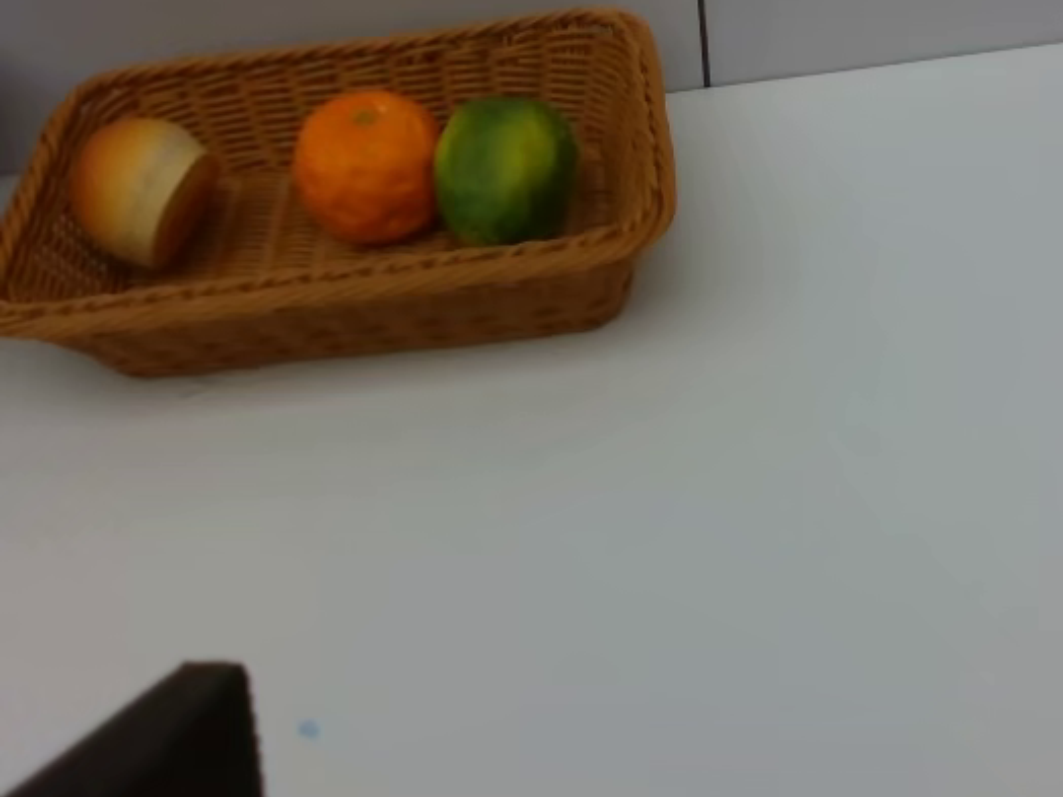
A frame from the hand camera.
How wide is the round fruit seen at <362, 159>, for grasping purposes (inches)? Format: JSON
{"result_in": 2.6}
